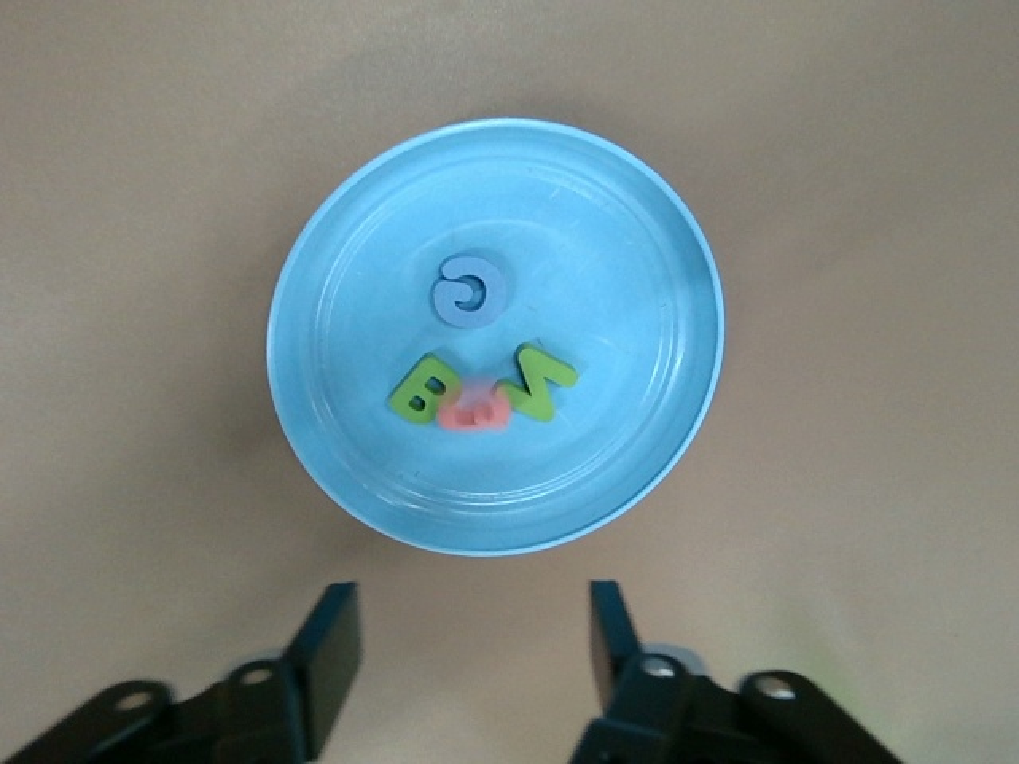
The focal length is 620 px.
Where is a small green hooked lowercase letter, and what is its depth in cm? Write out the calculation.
Pixel: (416, 398)
Endpoints: (404, 417), (447, 366)
Size in pixels = sqrt((447 - 404)^2 + (417 - 366)^2) = 67 px
True size ≈ 3.1 cm
Depth = focal length * true size / size in pixels = 620 * 3.1 / 67 = 28.7 cm
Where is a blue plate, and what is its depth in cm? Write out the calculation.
Pixel: (596, 253)
Endpoints: (268, 337), (722, 337)
Size in pixels = 722 - 268 = 454 px
True size ≈ 19.4 cm
Depth = focal length * true size / size in pixels = 620 * 19.4 / 454 = 26.5 cm
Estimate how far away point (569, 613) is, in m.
0.355
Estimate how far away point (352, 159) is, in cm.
24.7
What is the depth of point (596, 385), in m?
0.298
